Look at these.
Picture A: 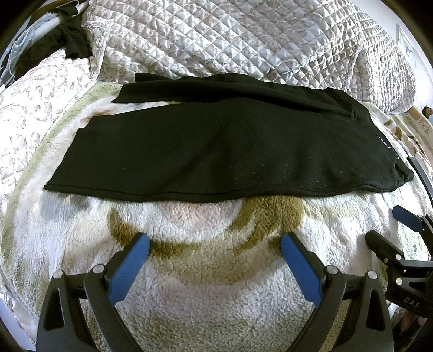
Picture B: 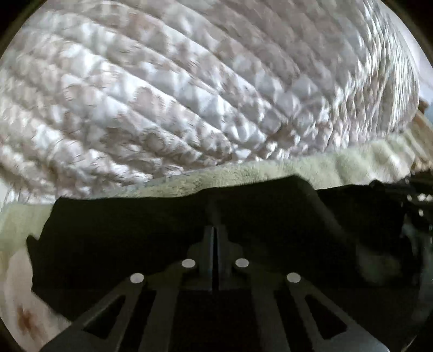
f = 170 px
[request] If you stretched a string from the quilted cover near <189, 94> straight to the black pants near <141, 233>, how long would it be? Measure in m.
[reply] 0.142
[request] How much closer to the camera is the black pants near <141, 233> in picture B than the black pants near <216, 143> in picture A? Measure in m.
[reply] 0.043
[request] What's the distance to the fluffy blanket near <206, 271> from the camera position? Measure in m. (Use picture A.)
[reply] 0.096
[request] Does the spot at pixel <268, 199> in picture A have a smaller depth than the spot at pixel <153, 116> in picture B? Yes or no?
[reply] yes
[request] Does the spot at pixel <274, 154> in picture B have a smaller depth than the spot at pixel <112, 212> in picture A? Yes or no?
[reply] no
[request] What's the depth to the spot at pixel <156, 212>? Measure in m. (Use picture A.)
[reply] 0.126
